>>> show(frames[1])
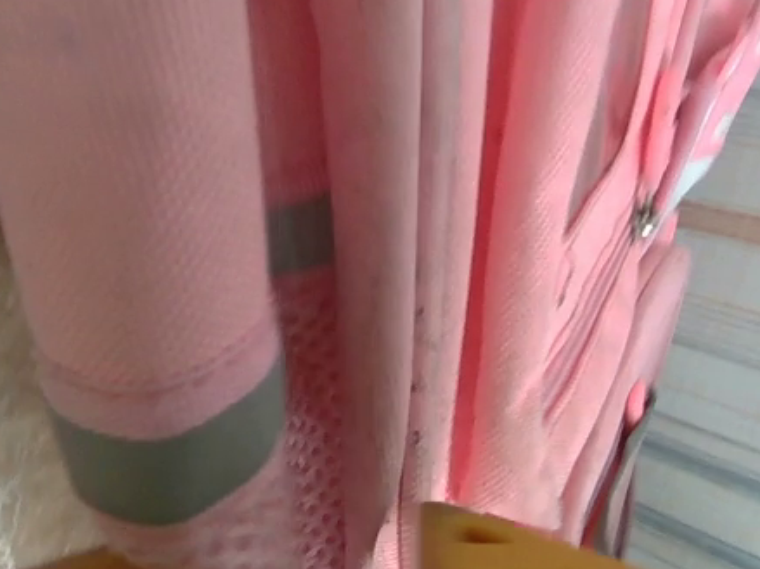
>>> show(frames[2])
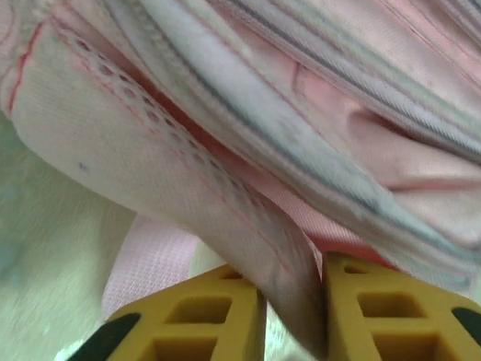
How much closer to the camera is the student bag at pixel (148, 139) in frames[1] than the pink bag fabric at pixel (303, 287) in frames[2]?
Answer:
2.2 cm.
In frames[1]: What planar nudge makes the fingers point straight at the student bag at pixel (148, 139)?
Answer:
1.4 cm left and 5.9 cm up.
